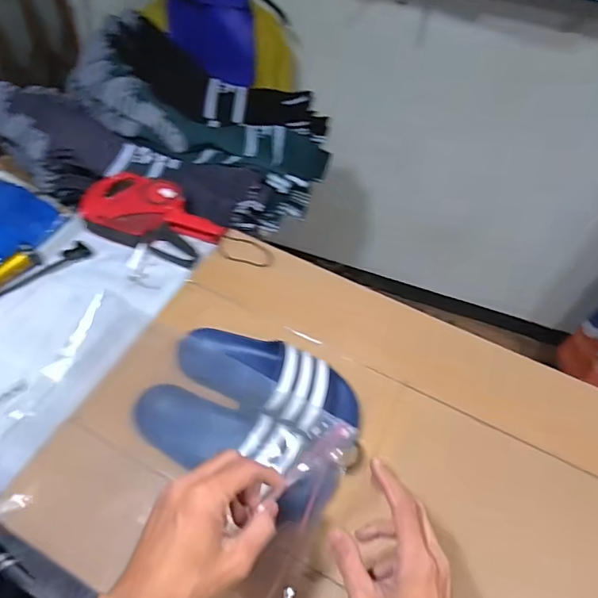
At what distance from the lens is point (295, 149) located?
1.004m

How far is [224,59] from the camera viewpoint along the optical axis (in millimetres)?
1319

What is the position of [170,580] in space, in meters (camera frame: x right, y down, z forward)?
(-0.091, 0.200, 0.341)

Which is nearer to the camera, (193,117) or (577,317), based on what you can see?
(193,117)

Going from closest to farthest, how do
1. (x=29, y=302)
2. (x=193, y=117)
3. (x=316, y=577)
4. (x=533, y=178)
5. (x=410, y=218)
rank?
(x=316, y=577) < (x=29, y=302) < (x=193, y=117) < (x=533, y=178) < (x=410, y=218)

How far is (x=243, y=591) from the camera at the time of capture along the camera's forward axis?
1.659 ft

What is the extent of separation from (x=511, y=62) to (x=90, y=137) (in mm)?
1269

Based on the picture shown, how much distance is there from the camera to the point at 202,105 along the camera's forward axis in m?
1.040

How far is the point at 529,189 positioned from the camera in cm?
169.0

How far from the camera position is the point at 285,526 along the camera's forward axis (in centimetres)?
53.3

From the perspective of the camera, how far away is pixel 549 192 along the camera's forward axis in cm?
164.9

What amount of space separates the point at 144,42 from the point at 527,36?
1110mm

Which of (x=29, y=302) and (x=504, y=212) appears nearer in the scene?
(x=29, y=302)

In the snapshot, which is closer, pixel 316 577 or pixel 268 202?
pixel 316 577

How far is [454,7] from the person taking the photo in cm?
143.5

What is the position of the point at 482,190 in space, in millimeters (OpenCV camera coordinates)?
(679, -400, 1783)

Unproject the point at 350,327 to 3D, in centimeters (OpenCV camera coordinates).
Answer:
(7.7, 4.2, 72.4)

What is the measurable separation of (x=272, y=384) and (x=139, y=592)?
26.4cm

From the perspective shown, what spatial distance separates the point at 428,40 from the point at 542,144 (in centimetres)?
50.7

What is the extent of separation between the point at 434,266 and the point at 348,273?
939 millimetres

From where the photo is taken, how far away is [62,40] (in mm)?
1798

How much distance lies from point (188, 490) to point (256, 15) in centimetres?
126.2

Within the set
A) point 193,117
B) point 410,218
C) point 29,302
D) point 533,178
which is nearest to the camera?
point 29,302
